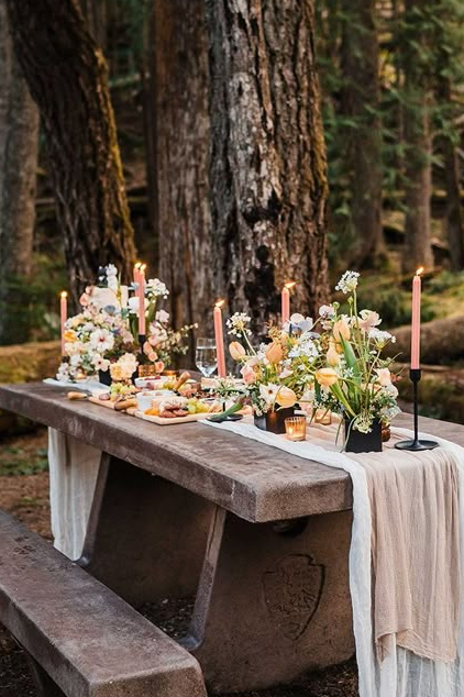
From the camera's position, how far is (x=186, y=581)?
17.6 feet

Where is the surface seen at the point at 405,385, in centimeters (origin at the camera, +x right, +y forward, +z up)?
(155, 970, -33)

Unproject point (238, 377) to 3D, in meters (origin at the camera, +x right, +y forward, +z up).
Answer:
(0.03, 4.83, -0.13)

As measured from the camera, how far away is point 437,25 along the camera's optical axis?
44.9 ft

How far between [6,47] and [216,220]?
291 inches

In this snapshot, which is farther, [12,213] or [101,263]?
[12,213]

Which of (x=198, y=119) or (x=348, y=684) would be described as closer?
(x=348, y=684)

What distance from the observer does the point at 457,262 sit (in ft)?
46.6

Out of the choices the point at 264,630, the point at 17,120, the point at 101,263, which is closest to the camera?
the point at 264,630

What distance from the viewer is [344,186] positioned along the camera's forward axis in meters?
15.1

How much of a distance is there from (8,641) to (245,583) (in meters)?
1.36

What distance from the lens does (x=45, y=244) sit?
714 inches

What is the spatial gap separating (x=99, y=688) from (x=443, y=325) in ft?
26.4

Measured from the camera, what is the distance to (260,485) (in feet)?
10.2

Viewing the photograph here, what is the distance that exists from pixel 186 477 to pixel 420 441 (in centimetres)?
79

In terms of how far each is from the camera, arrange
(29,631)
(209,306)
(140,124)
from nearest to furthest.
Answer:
(29,631)
(209,306)
(140,124)

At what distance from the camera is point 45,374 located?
9892mm

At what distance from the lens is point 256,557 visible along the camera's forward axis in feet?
13.1

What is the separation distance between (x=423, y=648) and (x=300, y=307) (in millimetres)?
2672

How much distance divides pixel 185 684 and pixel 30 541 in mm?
1536

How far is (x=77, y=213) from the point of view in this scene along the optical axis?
29.5 feet

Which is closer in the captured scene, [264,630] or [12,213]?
[264,630]

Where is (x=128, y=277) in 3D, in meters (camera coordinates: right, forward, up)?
(-0.87, 9.13, 0.60)
